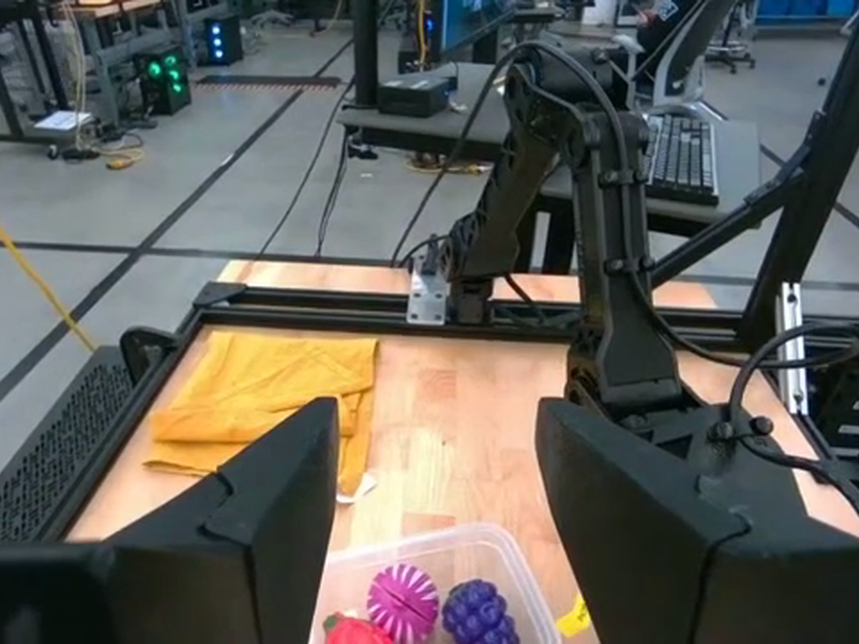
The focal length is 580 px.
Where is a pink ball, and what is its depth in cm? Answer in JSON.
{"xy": [403, 591], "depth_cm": 42.8}
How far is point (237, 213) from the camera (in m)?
3.275
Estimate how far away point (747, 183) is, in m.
1.005
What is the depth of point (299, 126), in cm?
466.1
